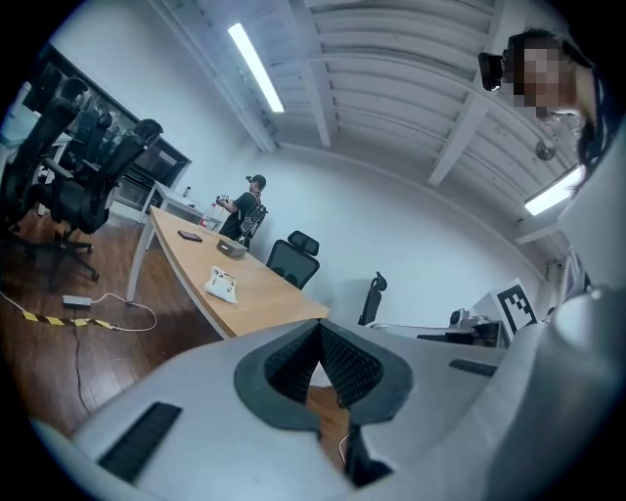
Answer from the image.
Operator: Point (220, 142) further away than point (287, 247)? Reply YES or NO.
Robot: YES
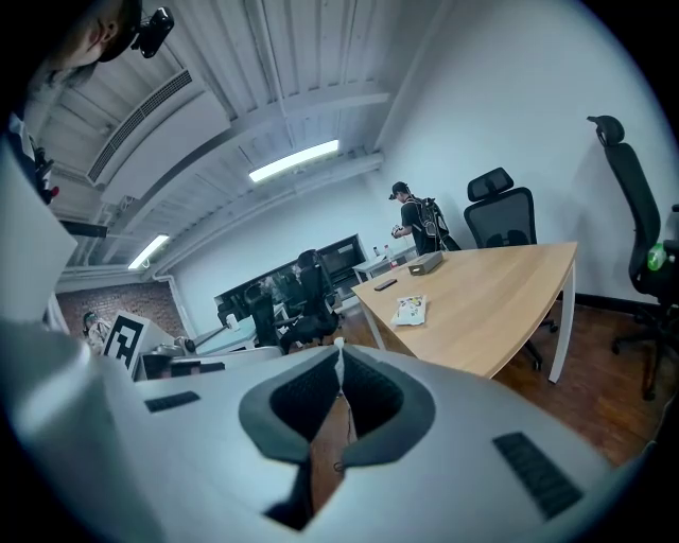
Operator: Point (416, 273) further away than point (199, 250)? Reply YES or NO.
Robot: NO
